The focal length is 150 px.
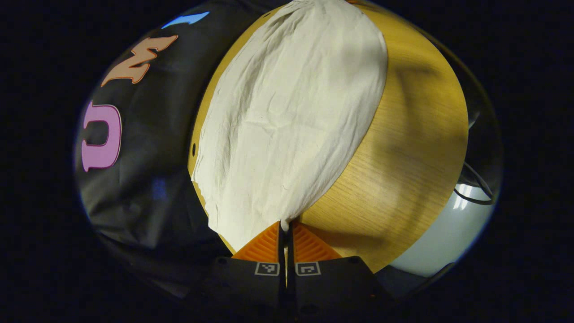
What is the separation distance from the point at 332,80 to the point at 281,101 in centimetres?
6.4

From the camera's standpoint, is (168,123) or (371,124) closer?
(371,124)

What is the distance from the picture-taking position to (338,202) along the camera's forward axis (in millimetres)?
112

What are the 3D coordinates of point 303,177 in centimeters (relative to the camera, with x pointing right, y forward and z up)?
(1.5, 12.5, -1.3)

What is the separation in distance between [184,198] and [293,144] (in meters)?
0.698

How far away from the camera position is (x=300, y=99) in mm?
131

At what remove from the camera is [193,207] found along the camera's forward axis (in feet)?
1.941

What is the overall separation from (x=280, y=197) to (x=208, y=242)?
0.780 metres

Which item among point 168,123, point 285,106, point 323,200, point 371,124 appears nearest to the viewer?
point 371,124

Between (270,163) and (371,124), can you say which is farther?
(270,163)

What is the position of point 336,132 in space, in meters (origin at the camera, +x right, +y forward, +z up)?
(0.038, 0.105, 0.029)

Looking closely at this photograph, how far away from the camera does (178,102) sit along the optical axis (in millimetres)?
429

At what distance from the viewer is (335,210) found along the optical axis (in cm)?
11.3

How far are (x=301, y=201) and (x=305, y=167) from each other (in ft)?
0.121

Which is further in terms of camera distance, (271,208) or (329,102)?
(271,208)

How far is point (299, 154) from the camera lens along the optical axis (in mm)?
131

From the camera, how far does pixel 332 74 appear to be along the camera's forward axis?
10.2cm

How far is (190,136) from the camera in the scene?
0.549 m

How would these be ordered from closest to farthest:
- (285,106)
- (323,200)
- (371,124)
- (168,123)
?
(371,124), (323,200), (285,106), (168,123)

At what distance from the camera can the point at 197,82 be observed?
1.479 ft

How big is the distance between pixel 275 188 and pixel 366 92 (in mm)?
135

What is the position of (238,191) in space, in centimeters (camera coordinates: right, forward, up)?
(-7.3, 20.2, -4.5)

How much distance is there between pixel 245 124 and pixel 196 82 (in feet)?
1.840
